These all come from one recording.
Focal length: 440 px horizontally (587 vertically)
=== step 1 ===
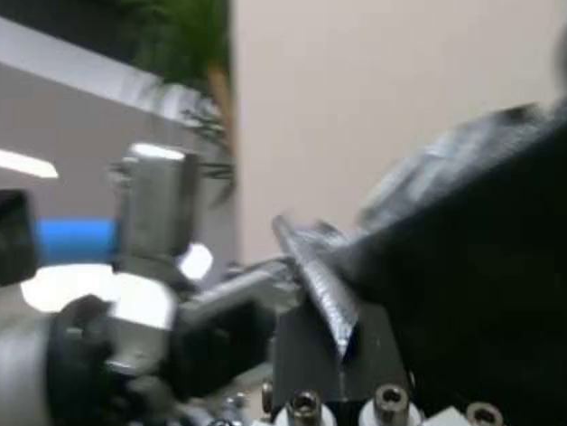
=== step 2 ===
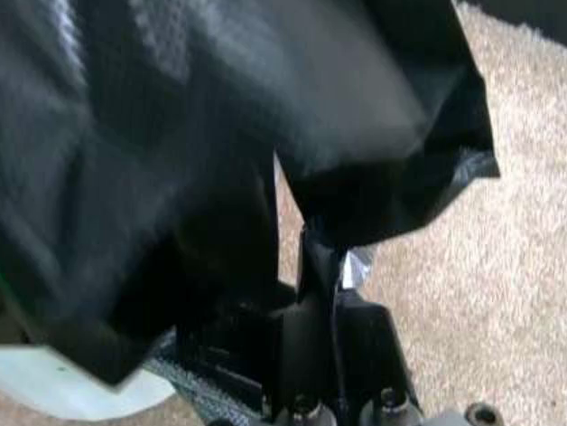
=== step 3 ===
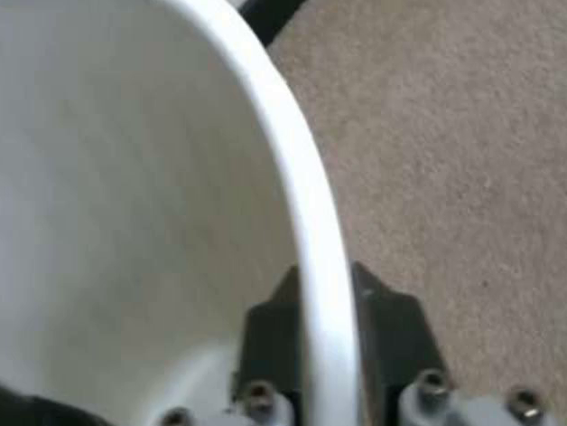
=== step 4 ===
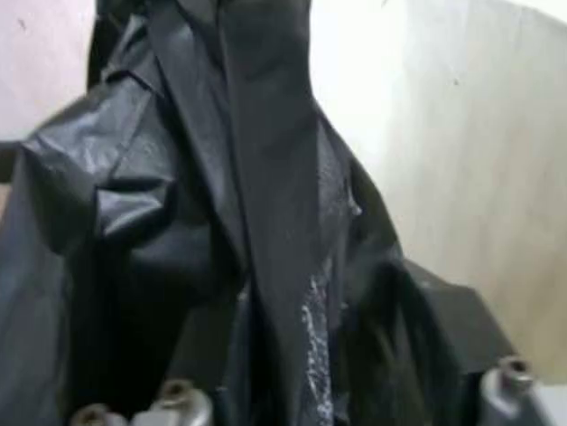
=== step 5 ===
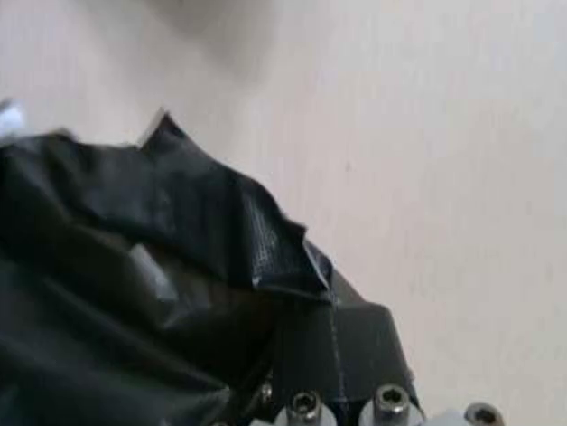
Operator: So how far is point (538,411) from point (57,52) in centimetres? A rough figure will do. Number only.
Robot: 60
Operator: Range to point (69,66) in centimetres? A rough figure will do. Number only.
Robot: 40
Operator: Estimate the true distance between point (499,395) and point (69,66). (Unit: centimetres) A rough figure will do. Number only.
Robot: 54
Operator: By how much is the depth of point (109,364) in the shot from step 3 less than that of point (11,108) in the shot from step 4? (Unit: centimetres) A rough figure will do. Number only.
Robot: 28
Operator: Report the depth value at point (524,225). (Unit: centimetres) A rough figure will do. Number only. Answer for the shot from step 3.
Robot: 36
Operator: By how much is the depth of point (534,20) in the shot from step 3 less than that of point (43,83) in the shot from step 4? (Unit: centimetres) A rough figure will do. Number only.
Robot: 7
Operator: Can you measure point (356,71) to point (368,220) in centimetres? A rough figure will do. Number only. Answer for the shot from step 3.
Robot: 14
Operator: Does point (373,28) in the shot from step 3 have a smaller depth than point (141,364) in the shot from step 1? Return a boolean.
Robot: false
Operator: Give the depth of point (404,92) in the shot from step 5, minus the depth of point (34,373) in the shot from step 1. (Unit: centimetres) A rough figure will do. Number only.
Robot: 19
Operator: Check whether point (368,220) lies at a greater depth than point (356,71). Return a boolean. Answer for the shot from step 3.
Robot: false
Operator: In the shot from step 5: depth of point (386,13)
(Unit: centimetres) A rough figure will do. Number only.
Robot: 37
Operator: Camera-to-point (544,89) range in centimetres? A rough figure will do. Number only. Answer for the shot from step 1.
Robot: 32
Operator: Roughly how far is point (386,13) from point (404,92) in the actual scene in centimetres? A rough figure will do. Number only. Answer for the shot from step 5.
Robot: 5
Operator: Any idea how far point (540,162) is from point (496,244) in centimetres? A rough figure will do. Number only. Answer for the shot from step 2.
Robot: 10
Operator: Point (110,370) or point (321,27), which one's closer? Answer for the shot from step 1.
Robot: point (110,370)
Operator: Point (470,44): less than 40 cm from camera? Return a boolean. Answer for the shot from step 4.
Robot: true
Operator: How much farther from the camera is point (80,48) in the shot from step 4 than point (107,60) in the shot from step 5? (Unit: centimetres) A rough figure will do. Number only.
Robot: 8
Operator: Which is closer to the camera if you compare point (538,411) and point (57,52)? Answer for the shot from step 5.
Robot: point (57,52)
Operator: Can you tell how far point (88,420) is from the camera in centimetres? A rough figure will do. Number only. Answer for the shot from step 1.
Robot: 21
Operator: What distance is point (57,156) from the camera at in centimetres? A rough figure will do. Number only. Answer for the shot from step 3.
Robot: 22
